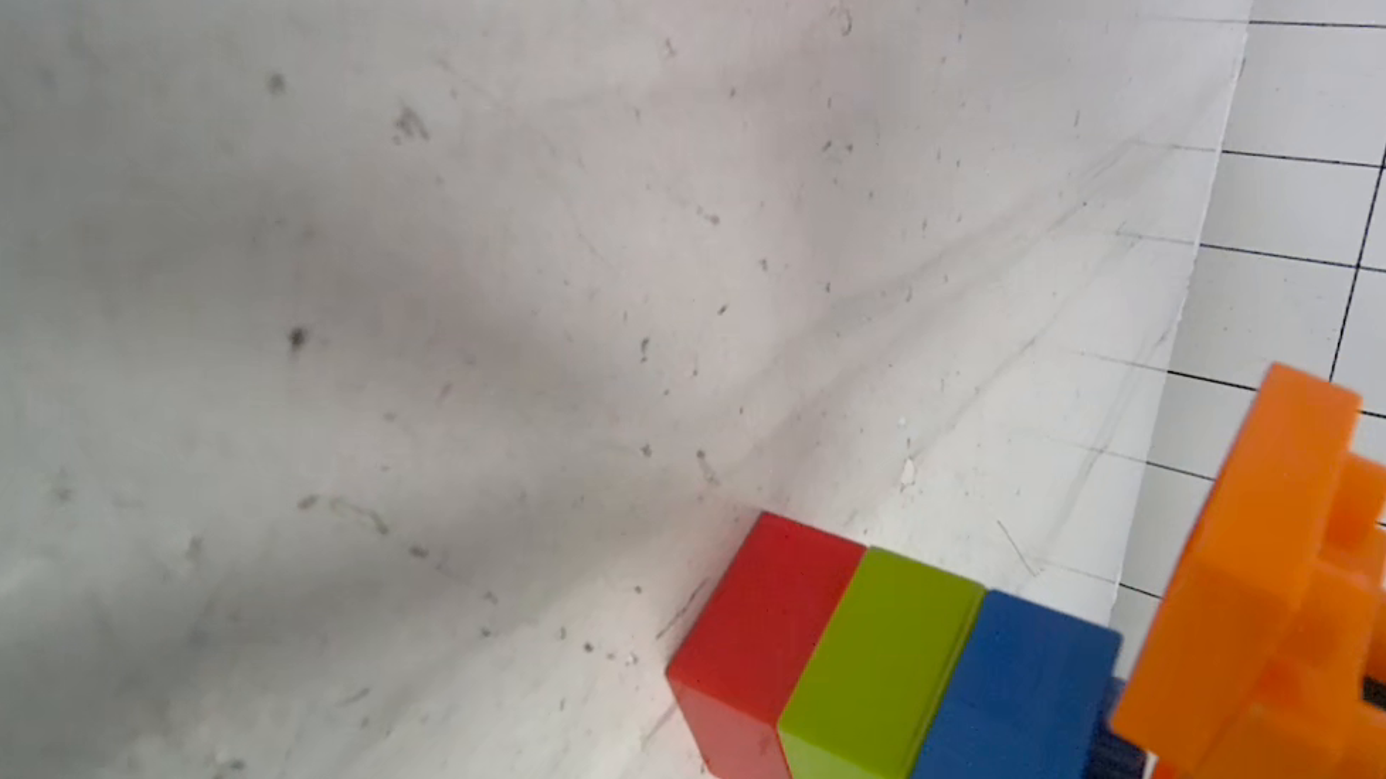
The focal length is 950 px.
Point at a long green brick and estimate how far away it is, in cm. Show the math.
Position in the image: (852, 721)
Edge pixels: (792, 691), (929, 722)
Size in pixels = sqrt((929 - 792)^2 + (722 - 691)^2) = 140 px
Physical size: about 1.9 cm
Distance from the camera = focal length * physical size / size in pixels = 950 * 1.9 / 140 = 12.9 cm
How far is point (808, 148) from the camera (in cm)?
14.4
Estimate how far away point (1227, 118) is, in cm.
64.1
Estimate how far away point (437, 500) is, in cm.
9.6
